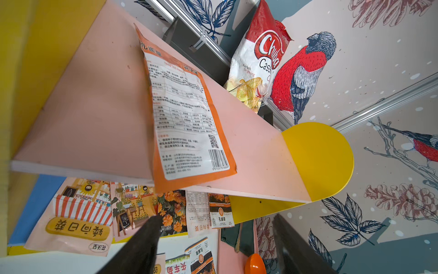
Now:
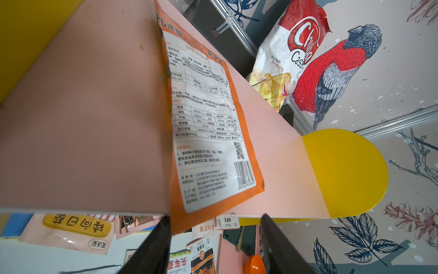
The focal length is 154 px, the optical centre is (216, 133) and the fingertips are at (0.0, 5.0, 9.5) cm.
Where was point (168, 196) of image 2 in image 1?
[151, 168]
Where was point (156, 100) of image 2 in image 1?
[141, 103]
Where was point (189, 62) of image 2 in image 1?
[168, 74]
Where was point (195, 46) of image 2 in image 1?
[173, 62]
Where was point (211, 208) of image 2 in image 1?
[187, 179]
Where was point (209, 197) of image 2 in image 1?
[185, 171]
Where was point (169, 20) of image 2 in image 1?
[150, 44]
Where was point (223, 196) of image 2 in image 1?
[198, 172]
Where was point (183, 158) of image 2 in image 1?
[164, 143]
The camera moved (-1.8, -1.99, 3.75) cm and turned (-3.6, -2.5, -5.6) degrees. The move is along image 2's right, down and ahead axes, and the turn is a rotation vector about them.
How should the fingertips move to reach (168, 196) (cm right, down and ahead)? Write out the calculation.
Match in image 1: (151, 168)
Lens distortion: small
Corrected for the turn = (151, 168) rotated by (3.6, 2.5, 5.6) degrees = (157, 151)
Disparity in y = 151 - 196 = -45 px
Pixels from centre = 151 - 133 = 18 px
Depth = (focal length × move down - pixels from centre × move ahead) / disparity = (154 × (-1.99) - 18 × 3.75) / (-45) = (-306.46 - 67.5) / (-45) = -373.96 / (-45) = 8.3 cm
Right of the camera ≈ -2.6 cm
Down from the camera ≈ 3.2 cm
Offset = (right, down, depth) - fingertips = (-2.6, 3.2, 8.3) - (0.0, 5.0, 9.5) = (-2.6, -1.8, -1.2) cm
Between the fingers? no
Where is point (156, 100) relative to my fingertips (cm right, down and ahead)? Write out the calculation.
Match in image 1: (141, 103)
Lens distortion: small
Corrected for the turn = (141, 103) rotated by (3.6, 2.5, 5.6) degrees = (152, 87)
Disparity in y = 87 - 100 = -13 px
Pixels from centre = 87 - 133 = -46 px
Depth = (focal length × move down - pixels from centre × move ahead) / disparity = (154 × (-1.99) - (-46) × 3.75) / (-13) = (-306.46 - (-172.5)) / (-13) = -133.96 / (-13) = 10.3 cm
Right of the camera = (x - centre x) × depth / focal length = (156 - 216) × 10.3 / 154 = -4.0 cm
Down from the camera = (y - centre y) × depth / focal length = (100 - 133) × 10.3 / 154 = -2.2 cm
Offset = (right, down, depth) - fingertips = (-4.0, -2.2, 10.3) - (0.0, 5.0, 9.5) = (-4.0, -7.2, 0.8) cm
Between the fingers? no
